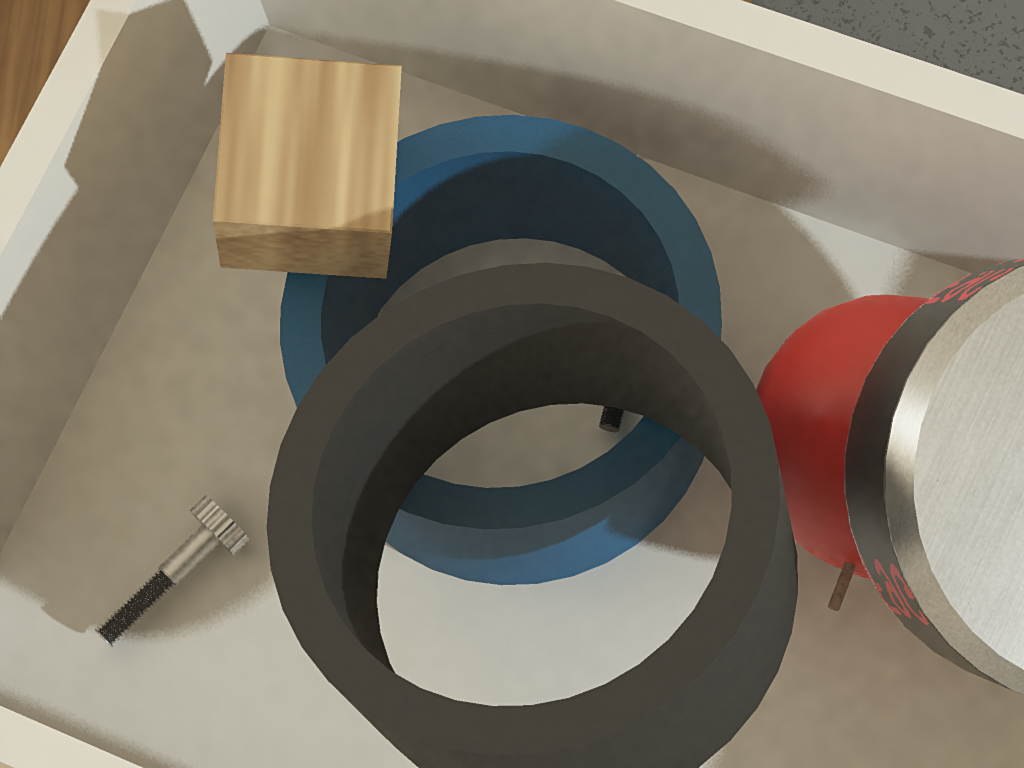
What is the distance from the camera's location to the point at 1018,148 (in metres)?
0.424

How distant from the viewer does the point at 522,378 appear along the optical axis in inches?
16.41

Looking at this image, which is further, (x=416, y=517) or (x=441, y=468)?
(x=441, y=468)

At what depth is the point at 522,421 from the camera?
19.05 inches

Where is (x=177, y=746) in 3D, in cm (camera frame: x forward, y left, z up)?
(46.5, 7.4, -8.0)

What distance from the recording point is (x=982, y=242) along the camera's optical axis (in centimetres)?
47.1

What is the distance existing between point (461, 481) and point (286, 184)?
96 millimetres

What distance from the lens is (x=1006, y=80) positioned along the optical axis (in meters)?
0.510

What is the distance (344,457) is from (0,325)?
93mm

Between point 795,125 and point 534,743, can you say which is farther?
point 795,125

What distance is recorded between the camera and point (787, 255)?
0.493 meters

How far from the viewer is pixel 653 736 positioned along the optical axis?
36.4 cm

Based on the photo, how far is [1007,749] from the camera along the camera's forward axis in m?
0.451

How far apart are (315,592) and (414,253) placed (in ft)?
0.443

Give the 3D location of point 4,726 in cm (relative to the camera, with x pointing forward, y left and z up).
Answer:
(39.5, 9.6, -6.5)

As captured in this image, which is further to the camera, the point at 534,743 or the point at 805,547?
the point at 805,547

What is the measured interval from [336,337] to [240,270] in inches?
1.91

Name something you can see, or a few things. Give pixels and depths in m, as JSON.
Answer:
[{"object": "cube", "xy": [306, 165], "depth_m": 0.415}]
